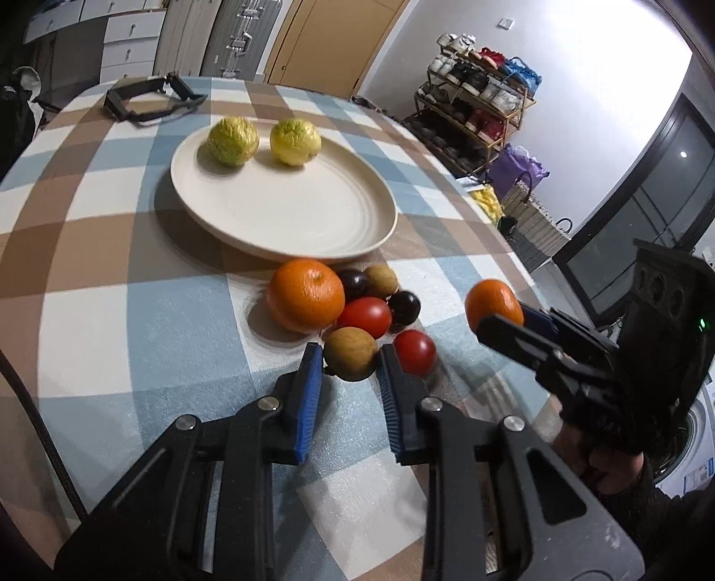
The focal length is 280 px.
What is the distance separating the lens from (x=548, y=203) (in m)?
1.286

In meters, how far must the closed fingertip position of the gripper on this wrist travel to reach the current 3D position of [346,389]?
0.033

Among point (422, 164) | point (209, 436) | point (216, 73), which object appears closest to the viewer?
point (209, 436)

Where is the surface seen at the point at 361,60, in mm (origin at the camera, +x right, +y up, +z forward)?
(108, 2012, 1920)

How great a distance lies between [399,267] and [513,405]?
0.165 m

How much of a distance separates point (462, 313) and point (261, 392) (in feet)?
0.612

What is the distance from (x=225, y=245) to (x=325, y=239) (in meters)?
0.078

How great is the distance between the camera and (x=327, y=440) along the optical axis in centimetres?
12.6

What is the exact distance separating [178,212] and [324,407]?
0.166 metres

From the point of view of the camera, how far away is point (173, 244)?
0.504 ft

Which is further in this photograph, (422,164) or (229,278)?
(422,164)

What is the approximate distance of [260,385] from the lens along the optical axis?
0.425 feet

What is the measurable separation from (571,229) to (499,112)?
0.785 metres

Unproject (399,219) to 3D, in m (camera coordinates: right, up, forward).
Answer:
(0.053, 0.065, 0.287)

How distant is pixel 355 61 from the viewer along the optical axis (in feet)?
6.262

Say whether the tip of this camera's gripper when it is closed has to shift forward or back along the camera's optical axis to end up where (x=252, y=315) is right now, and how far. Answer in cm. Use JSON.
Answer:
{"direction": "forward", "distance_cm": 2.1}

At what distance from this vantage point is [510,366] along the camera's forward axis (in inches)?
8.86

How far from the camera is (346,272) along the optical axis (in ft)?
0.571

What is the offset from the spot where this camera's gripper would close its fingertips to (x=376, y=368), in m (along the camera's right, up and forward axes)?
(0.013, -0.007, -0.004)

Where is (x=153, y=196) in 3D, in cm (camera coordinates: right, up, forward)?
(-15.2, 6.5, 16.7)

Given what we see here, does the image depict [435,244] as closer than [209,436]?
No

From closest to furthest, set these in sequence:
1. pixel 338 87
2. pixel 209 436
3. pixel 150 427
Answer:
pixel 209 436 → pixel 150 427 → pixel 338 87

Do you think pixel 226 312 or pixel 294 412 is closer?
pixel 294 412

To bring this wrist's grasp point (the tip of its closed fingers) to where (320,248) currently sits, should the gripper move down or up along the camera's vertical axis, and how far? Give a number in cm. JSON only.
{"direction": "up", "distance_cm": 5.9}

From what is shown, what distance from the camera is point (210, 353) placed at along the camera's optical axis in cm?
12.7

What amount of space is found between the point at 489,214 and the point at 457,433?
930 millimetres

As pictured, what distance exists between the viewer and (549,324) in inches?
6.06
